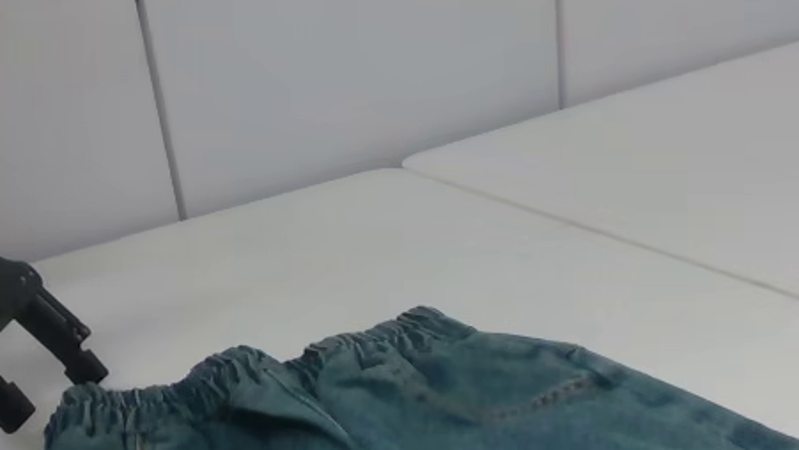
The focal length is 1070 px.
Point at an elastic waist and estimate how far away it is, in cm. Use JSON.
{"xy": [201, 388], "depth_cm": 55.1}
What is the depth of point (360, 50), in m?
0.90
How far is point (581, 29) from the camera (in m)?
0.96
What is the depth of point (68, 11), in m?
0.80
